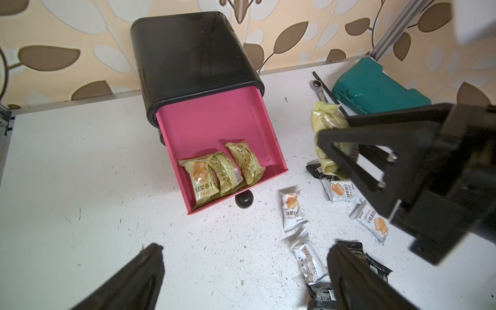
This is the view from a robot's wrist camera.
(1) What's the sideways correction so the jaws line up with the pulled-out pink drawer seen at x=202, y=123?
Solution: Roughly 0.079 meters left.
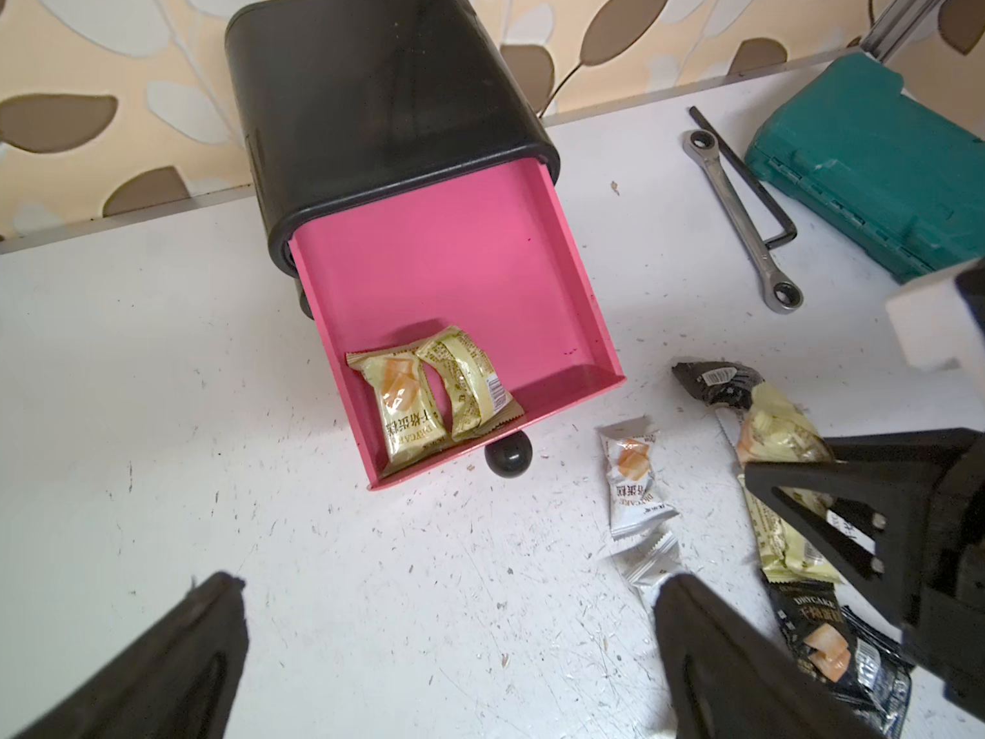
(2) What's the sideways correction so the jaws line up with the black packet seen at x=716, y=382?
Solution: Roughly 0.221 meters right.
